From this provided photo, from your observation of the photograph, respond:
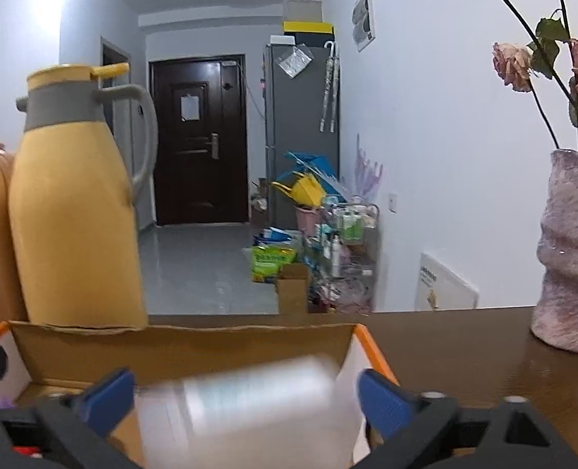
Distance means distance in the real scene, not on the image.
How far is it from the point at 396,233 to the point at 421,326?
130.5 centimetres

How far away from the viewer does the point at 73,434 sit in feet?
0.20

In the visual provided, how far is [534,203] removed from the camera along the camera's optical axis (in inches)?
29.58

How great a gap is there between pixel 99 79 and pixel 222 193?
4.24 m

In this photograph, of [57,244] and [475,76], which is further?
[475,76]

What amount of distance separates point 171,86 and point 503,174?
167.75 inches

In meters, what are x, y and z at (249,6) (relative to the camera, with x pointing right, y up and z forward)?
(-0.385, 2.721, 3.887)

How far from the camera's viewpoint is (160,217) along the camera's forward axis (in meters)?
4.52

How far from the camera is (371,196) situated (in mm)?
2087

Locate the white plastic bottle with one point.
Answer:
(247, 420)

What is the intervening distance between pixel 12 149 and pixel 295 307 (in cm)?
228.1

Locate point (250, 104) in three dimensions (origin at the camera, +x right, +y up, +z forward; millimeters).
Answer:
(-423, 1559, 4336)

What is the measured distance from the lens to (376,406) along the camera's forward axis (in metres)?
0.11

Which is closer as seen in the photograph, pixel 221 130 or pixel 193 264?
pixel 193 264

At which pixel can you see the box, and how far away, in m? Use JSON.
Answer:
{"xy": [185, 344], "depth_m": 0.295}

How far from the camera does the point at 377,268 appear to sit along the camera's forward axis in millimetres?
1977

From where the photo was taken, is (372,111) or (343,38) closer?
(372,111)

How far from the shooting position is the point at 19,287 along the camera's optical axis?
341mm

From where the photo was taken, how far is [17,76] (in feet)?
6.77
